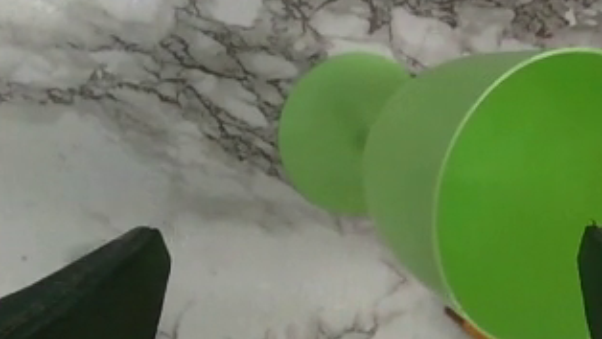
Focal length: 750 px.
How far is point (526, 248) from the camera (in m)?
0.245
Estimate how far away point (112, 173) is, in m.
0.310
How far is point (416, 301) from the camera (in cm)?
37.6
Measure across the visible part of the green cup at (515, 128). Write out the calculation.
Physical size ≈ 7.5 cm
Opposite edges: (409, 268), (577, 47)
Size in pixels = sqrt((577 - 409)^2 + (268 - 47)^2) = 278 px
